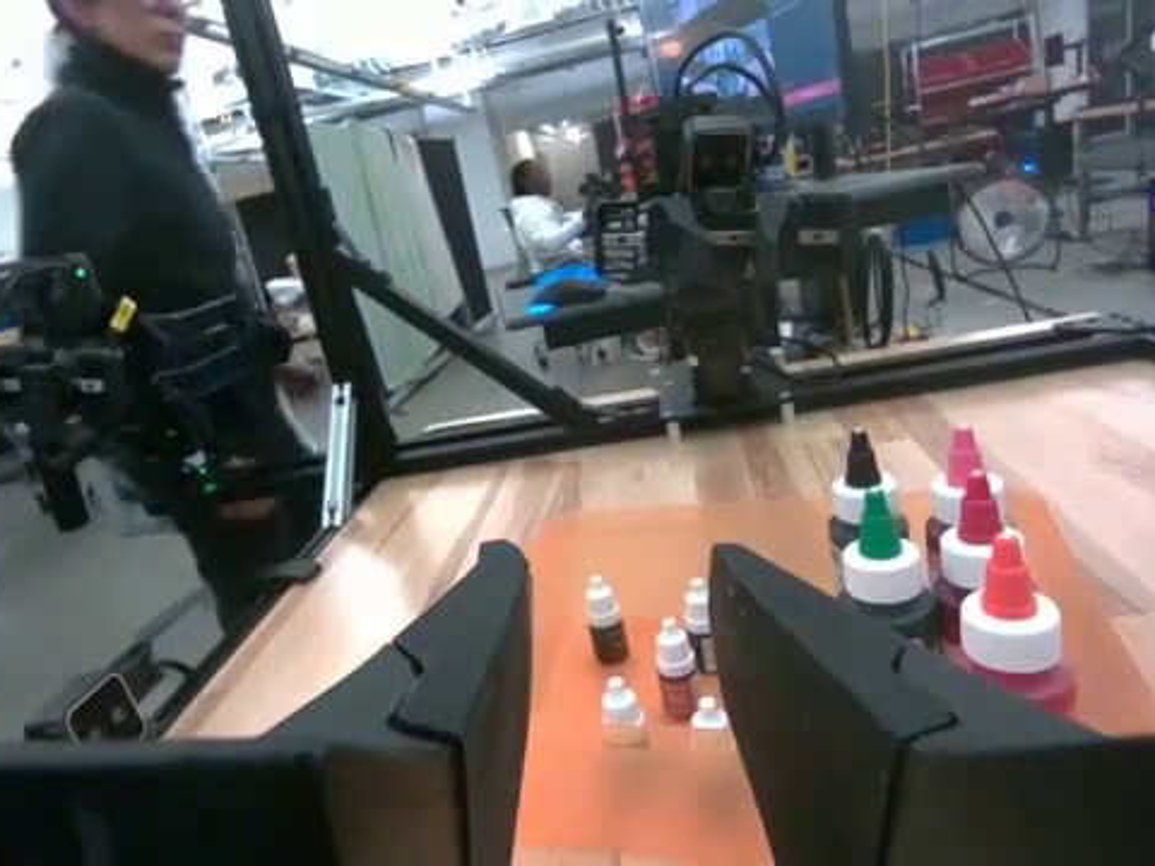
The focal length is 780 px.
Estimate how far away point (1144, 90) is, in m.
4.190
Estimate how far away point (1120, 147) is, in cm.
431.2
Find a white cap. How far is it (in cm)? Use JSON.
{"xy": [674, 650], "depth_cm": 36.1}
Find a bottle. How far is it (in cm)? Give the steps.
Pixel: (889, 592)
Edge pixels: (843, 568), (922, 568)
Span in the image = 922 − 843 = 79 px
Actual span ≈ 2.7 cm
Depth = focal length × actual span / span in the image = 780 × 2.7 / 79 = 26.7 cm
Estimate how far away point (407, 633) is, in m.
0.078
